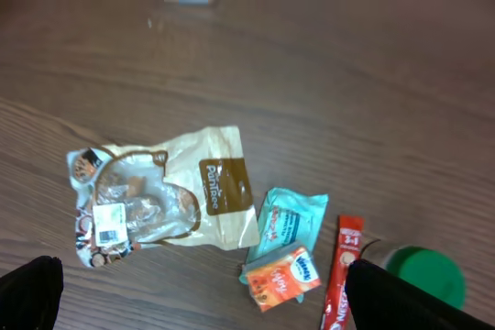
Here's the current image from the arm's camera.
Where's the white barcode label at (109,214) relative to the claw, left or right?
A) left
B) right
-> A
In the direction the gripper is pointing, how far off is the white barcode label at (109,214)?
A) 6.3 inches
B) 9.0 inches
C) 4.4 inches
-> B
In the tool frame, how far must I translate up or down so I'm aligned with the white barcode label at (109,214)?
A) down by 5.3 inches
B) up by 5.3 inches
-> A
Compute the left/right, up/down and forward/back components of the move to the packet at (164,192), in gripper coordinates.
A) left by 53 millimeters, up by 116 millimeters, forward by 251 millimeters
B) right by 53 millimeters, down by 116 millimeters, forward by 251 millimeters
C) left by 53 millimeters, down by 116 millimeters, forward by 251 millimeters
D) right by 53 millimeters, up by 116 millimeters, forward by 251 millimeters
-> C
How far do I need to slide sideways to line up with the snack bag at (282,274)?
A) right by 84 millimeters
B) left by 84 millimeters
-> A
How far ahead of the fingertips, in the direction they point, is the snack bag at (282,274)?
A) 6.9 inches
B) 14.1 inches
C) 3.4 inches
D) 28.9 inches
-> A
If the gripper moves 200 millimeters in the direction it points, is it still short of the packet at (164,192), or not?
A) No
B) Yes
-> B
